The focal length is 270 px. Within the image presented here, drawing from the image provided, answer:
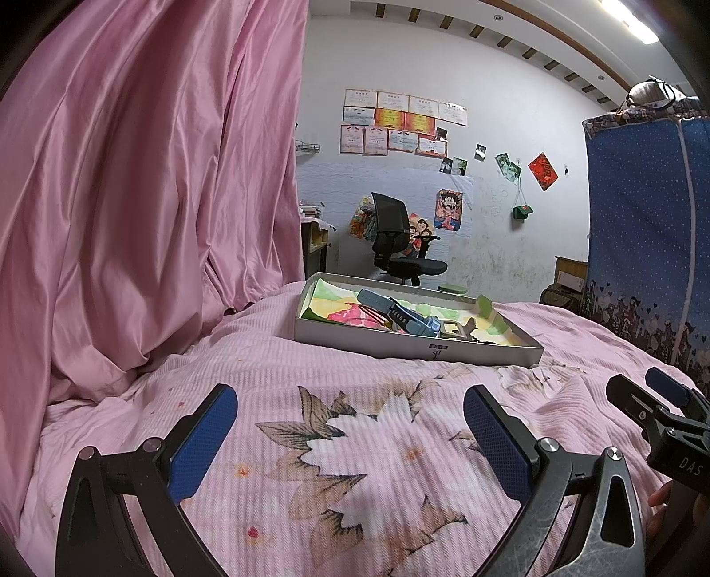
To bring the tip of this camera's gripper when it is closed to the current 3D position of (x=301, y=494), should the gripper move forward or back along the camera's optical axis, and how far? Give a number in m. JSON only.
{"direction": "back", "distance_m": 0.018}

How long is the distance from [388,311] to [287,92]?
1387mm

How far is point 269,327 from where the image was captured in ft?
1.11

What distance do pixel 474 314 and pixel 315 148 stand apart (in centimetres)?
213.0

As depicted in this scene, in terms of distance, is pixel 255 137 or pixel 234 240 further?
pixel 255 137

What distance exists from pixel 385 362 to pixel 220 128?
2.235ft

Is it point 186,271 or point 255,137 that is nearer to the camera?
point 186,271

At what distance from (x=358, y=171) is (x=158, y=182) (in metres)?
2.10

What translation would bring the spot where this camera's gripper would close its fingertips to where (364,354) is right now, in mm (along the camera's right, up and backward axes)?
(16, -15, -171)

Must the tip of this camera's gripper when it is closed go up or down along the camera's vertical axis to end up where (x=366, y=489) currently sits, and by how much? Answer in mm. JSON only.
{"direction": "down", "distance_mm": 56}

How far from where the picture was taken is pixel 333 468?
0.421 ft

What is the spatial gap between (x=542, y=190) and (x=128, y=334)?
10.460 ft

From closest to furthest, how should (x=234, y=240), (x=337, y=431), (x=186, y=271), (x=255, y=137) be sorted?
(x=337, y=431) < (x=186, y=271) < (x=234, y=240) < (x=255, y=137)

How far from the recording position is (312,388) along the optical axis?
18.0 cm

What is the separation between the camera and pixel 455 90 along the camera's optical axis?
1861 mm

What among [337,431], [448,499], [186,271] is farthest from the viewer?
[186,271]

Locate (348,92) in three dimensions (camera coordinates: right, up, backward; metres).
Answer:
(-0.018, 1.974, -1.914)

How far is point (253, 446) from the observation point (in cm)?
13.7

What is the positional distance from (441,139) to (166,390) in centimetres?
263.5

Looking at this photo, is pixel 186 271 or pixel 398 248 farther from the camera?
pixel 398 248

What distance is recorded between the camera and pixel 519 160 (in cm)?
203.7

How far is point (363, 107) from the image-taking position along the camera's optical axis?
6.425 ft

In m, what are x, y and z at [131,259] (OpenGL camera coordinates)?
(-0.359, 0.082, -0.336)

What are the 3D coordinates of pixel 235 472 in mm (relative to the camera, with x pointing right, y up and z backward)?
(-62, -88, -120)

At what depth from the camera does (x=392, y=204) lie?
206.1 cm

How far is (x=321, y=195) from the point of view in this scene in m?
2.18

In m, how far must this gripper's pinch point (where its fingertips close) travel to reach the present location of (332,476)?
0.05
